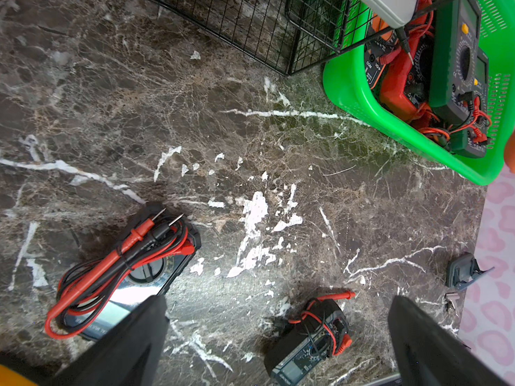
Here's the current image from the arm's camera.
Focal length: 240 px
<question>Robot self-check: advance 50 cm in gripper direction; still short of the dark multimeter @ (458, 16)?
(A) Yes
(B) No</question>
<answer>(B)</answer>
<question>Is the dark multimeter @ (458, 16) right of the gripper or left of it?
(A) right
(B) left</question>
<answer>(A)</answer>
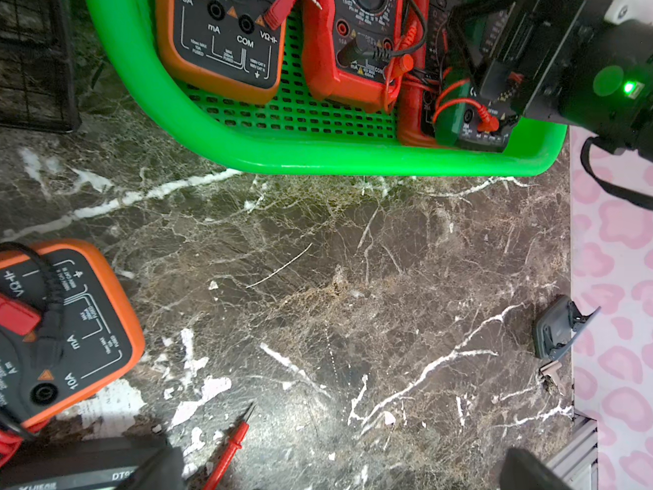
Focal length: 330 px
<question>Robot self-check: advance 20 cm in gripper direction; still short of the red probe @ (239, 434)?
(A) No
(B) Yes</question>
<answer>(A)</answer>
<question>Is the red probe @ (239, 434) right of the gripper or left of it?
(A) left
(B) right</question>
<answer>(A)</answer>
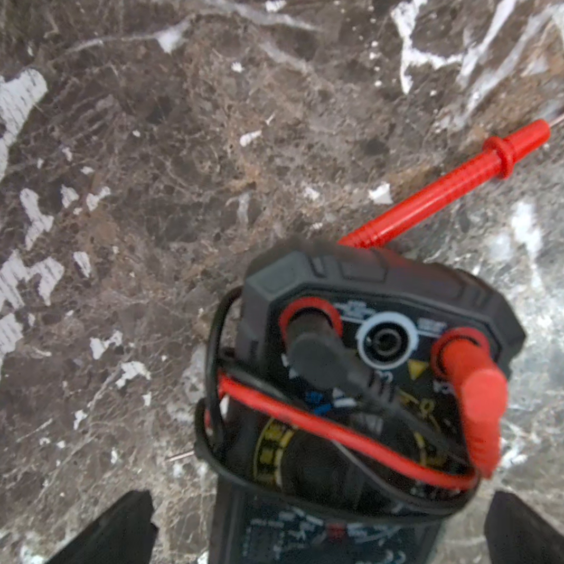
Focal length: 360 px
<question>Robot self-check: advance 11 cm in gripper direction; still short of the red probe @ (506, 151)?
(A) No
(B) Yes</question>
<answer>(A)</answer>
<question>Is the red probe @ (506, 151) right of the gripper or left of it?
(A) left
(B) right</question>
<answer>(B)</answer>
